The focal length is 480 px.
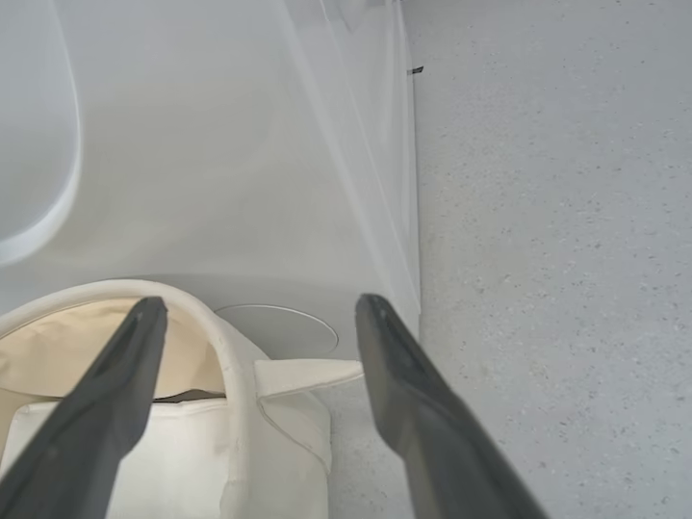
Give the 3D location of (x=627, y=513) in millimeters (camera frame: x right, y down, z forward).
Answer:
(188, 173, 362)

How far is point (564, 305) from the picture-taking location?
456mm

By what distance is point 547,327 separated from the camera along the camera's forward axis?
44.8 cm

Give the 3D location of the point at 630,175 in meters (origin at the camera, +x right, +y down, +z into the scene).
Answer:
(0.273, -0.082, 0.514)

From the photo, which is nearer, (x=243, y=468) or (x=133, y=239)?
(x=243, y=468)

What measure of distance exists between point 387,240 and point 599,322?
228 millimetres

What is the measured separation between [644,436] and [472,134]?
1.179 ft

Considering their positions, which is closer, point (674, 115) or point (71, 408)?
point (71, 408)

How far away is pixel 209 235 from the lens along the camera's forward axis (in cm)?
28.4

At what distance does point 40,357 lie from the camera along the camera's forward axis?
0.35 metres

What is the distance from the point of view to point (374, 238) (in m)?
0.29

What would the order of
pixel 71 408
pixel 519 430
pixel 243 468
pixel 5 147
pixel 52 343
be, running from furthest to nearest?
pixel 519 430
pixel 52 343
pixel 5 147
pixel 243 468
pixel 71 408

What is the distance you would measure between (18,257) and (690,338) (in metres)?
0.52

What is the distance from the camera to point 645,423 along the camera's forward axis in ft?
1.28

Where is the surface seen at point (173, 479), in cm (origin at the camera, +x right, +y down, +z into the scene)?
(-13.7, 17.5, 36.4)

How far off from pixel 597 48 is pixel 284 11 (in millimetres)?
584

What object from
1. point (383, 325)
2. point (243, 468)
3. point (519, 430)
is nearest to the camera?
point (383, 325)

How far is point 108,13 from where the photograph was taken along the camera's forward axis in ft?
0.54

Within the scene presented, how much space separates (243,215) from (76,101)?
0.10 metres

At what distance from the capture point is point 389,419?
3.42 inches

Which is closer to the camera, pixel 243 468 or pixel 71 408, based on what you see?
pixel 71 408

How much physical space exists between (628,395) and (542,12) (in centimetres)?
53.6

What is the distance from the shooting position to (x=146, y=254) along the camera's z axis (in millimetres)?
304
